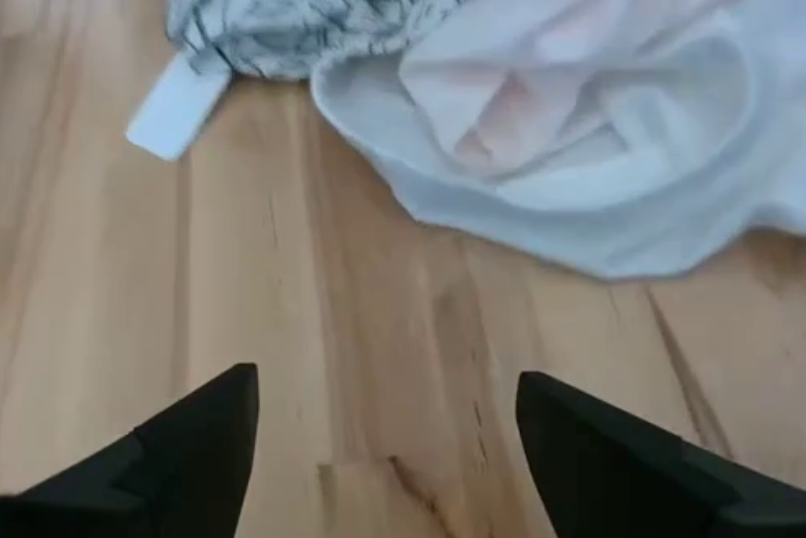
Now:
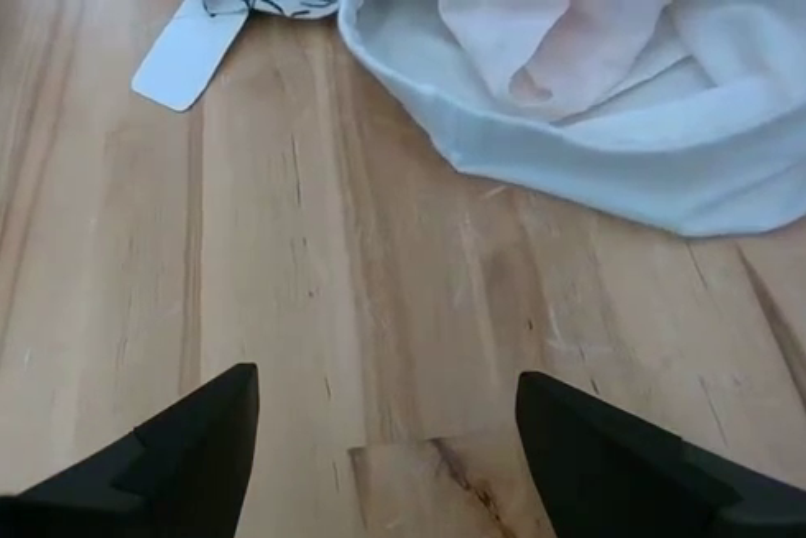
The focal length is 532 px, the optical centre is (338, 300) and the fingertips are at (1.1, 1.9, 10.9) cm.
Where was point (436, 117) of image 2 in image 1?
[394, 174]
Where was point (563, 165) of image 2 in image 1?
[503, 219]
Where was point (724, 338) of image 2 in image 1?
[634, 367]
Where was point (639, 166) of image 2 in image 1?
[563, 221]
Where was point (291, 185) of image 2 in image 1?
[269, 228]
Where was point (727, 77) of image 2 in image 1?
[635, 144]
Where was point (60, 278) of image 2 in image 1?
[63, 306]
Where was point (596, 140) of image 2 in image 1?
[528, 199]
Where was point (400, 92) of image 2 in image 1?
[363, 151]
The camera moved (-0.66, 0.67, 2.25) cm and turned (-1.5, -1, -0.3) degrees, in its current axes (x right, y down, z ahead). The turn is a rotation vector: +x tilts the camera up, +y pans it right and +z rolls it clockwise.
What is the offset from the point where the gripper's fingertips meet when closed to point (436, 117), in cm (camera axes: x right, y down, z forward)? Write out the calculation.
Match in image 1: (394, 174)
Lens distortion: small
Without the rotation = (394, 174) rotated by (1.5, 1, 0.3) degrees = (405, 159)
Parallax in y = 159 - 117 = 42 px
Pixels from centre = 159 - 300 = -141 px
Depth = (focal length · move down - pixels from centre · move ahead) / parallax = (532 · 0.67 - (-141) · 2.25) / 42 = (356.44 - (-317.25)) / 42 = 673.69 / 42 = 16.0 cm
Right of the camera = (x - centre x) · depth / focal length = (436 - 338) · 16.0 / 532 = 2.9 cm
Down from the camera = (y - centre y) · depth / focal length = (117 - 300) · 16.0 / 532 = -5.5 cm
Offset = (right, down, depth) - fingertips = (2.9, -5.5, 16.0) - (1.1, 1.9, 10.9) = (1.8, -7.4, 5.1) cm
Would the fingertips close on that exact spot? no
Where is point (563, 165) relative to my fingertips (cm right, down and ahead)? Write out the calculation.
Match in image 1: (503, 219)
Lens distortion: small
Without the rotation = (503, 219) rotated by (1.5, 1, 0.3) degrees = (514, 205)
Parallax in x = 514 - 563 = -49 px
Pixels from centre = 514 - 338 = 176 px
Depth = (focal length · move right - pixels from centre · move ahead) / parallax = (532 · (-0.66) - 176 · 2.25) / (-49) = (-351.12 - 396) / (-49) = -747.12 / (-49) = 15.2 cm
Right of the camera = (x - centre x) · depth / focal length = (563 - 338) · 15.2 / 532 = 6.4 cm
Down from the camera = (y - centre y) · depth / focal length = (165 - 300) · 15.2 / 532 = -3.9 cm
Offset = (right, down, depth) - fingertips = (6.4, -3.9, 15.2) - (1.1, 1.9, 10.9) = (5.3, -5.8, 4.3) cm
Would the fingertips close on that exact spot? no
